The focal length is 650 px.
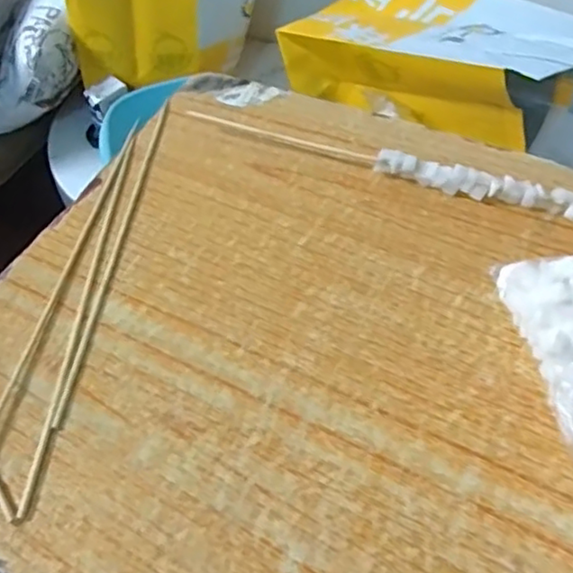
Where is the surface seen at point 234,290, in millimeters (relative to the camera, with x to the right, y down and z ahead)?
(-35, 2, 426)

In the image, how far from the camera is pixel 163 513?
345mm

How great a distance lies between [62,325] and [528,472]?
28.4 cm

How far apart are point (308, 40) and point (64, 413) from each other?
0.656 meters

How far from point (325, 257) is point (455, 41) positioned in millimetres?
527

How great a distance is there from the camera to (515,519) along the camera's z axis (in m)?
0.337

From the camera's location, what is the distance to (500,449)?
0.356 meters

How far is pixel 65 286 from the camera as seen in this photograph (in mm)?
433

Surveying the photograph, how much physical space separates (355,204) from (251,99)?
15.2 centimetres

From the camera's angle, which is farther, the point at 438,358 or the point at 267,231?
the point at 267,231

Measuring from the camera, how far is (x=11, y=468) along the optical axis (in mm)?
362

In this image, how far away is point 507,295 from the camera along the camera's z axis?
0.394 meters

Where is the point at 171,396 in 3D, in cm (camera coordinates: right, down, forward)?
(-6.8, 6.3, 38.3)

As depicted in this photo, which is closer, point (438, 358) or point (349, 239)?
point (438, 358)

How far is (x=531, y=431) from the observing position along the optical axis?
362 mm

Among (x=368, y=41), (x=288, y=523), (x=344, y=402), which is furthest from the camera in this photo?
(x=368, y=41)

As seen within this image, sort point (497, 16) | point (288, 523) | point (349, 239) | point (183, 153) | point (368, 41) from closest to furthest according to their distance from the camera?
point (288, 523), point (349, 239), point (183, 153), point (368, 41), point (497, 16)

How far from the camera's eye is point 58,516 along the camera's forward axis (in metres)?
0.347

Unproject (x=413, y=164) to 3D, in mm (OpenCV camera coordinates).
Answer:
(88, -87, 456)

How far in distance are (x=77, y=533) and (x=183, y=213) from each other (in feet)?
0.731

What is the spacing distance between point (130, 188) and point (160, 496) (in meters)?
0.237

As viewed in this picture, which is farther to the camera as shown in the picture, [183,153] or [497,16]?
[497,16]

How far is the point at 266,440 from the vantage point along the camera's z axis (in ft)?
1.201
